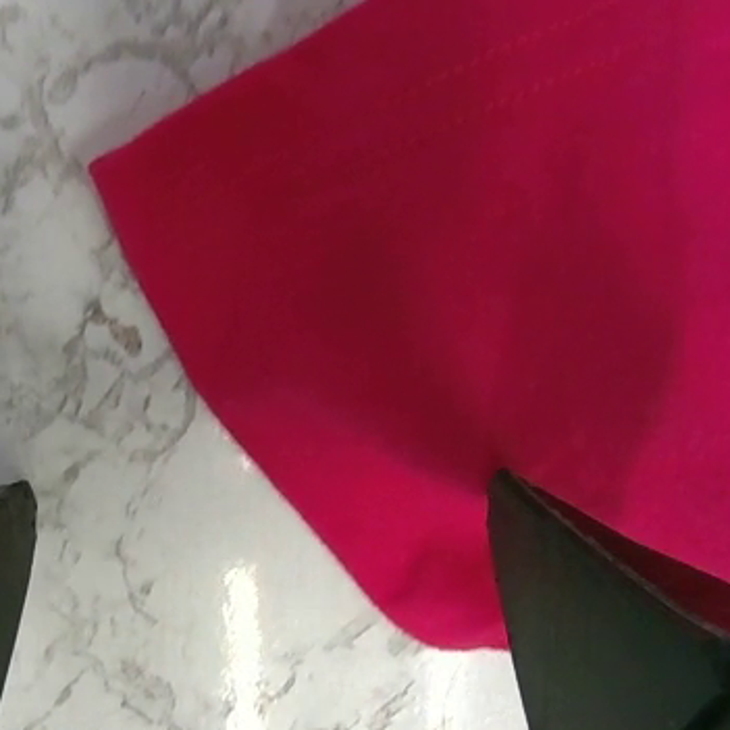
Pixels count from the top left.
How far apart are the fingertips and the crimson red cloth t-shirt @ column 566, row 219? Approximately 0.078m.
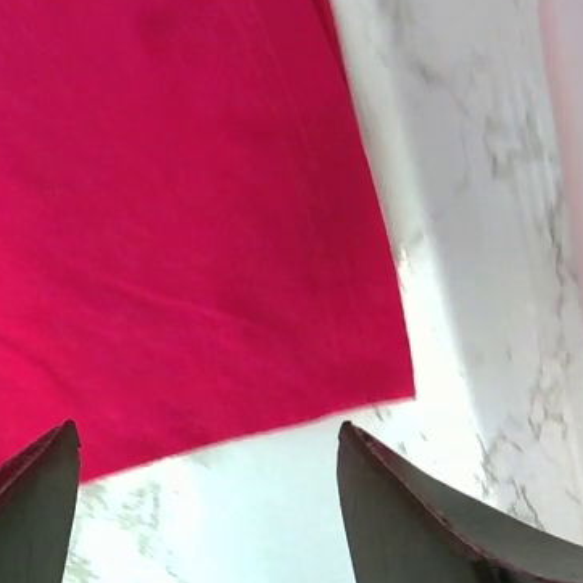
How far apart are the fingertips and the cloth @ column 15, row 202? Approximately 0.117m.
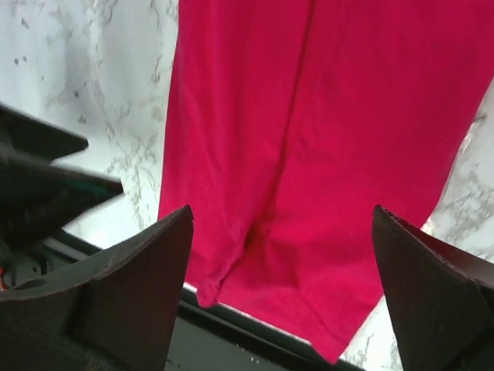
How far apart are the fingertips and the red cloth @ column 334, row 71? Approximately 0.127m.
